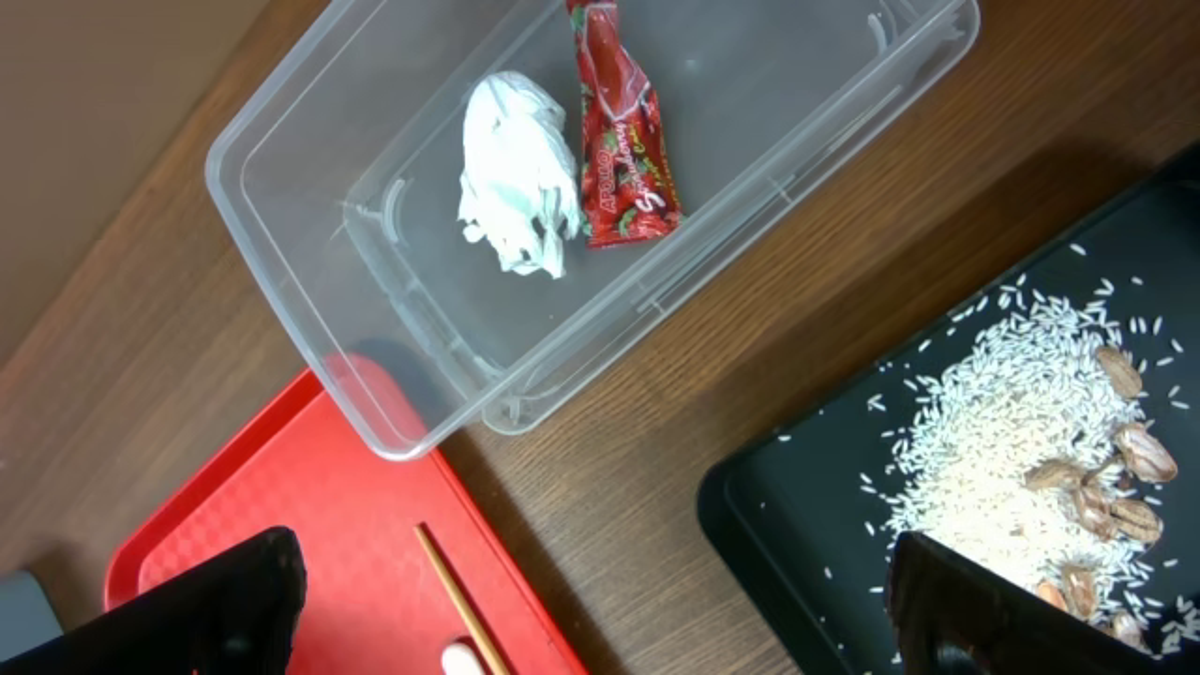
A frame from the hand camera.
**To place the white tissue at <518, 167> at the black tray at <784, 505>, which direction across the image would it travel, left or right?**
Right.

**the move from the red wrapper at <630, 199> to the white tissue at <518, 167> in camera left/right, up/down, forward/back? No need to be exact.**
0.06m to the left; 0.02m up; 0.01m forward.

**Would the white tissue be too wide for fingers opened to 0.031m?**
Yes.

**If someone slid the black tray at <784, 505> over to the red wrapper, would it travel up or down in the frame?**
Up.

